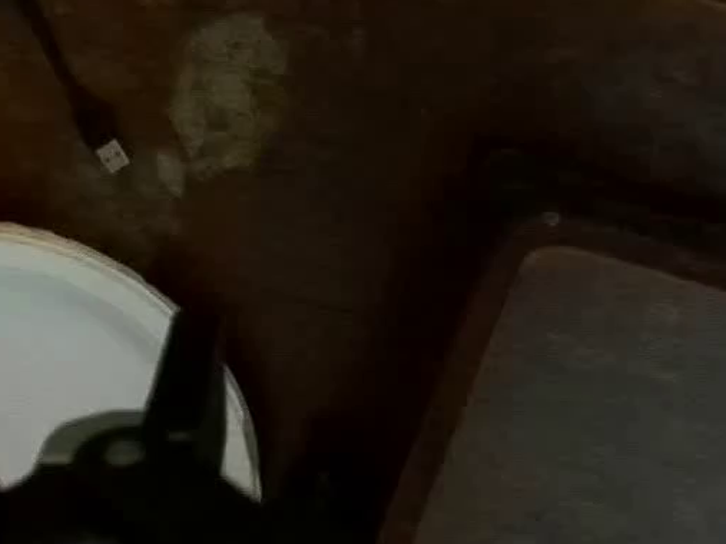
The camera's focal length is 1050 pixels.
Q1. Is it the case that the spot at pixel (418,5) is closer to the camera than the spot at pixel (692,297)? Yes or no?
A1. No

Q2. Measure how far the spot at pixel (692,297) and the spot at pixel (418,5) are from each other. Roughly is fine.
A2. About 18 cm

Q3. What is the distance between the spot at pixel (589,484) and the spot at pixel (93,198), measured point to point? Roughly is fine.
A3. About 26 cm

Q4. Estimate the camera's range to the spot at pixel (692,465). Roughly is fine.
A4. About 41 cm

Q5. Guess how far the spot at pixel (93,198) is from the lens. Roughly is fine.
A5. About 50 cm

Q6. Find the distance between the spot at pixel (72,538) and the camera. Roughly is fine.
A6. About 11 cm

